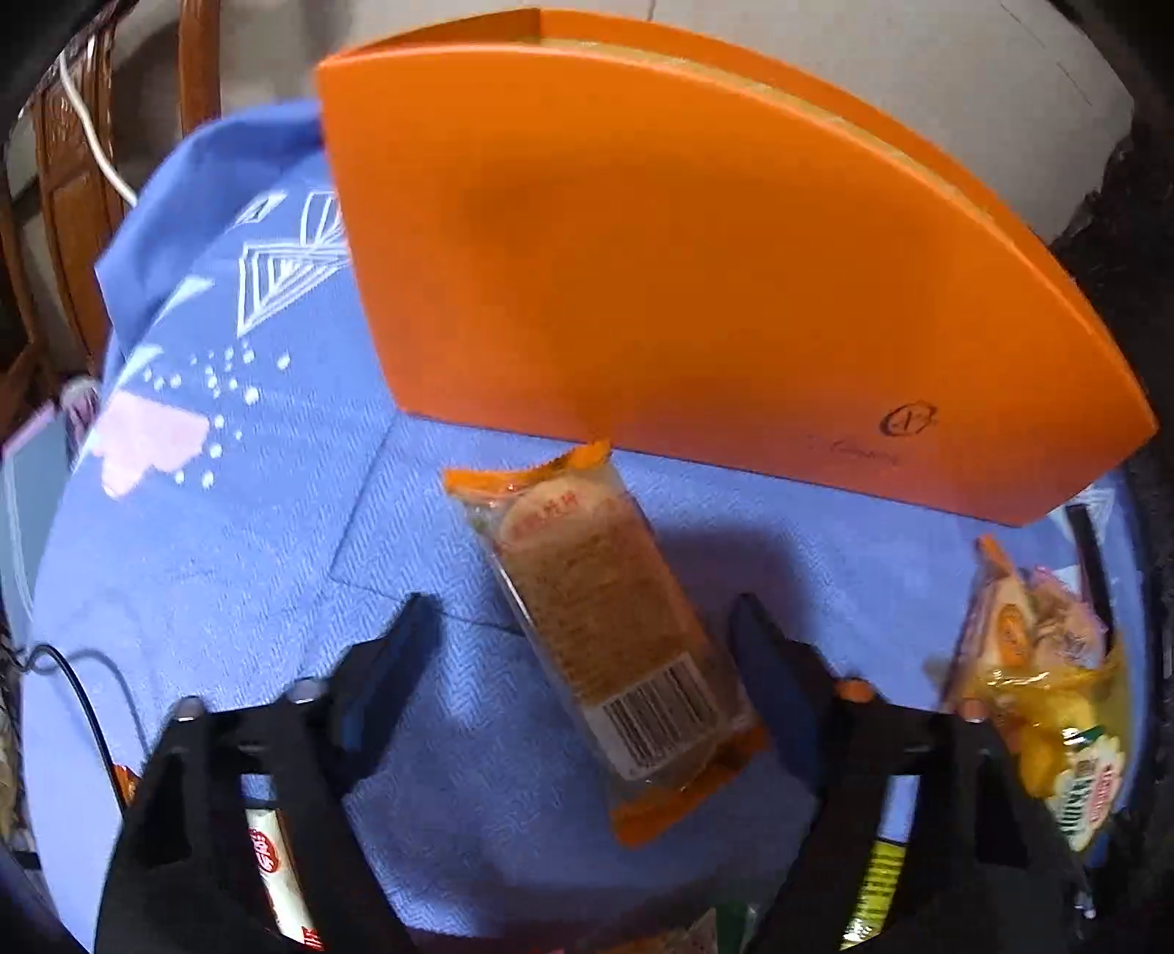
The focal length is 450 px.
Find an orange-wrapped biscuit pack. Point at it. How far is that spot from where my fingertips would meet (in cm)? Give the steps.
Where the fingertips would meet: at (579, 601), depth ~ 13.1 cm
Orange-wrapped biscuit pack: at (654, 693), depth ~ 9.5 cm
Forward = object depth - fingertip depth = 9.5 - 13.1 = -3.6 cm
Right of the fingertips ~ 1.7 cm
Down from the fingertips ~ 1.4 cm
Straight-line distance = sqrt(forward**2 + right**2 + down**2) = sqrt((-3.6)**2 + 1.7**2 + 1.4**2) = 4.2 cm
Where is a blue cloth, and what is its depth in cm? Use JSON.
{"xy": [254, 508], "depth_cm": 12.5}
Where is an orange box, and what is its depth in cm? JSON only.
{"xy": [650, 236], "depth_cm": 7.6}
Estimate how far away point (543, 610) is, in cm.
10.3
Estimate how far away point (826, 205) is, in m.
0.062
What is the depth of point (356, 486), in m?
0.134
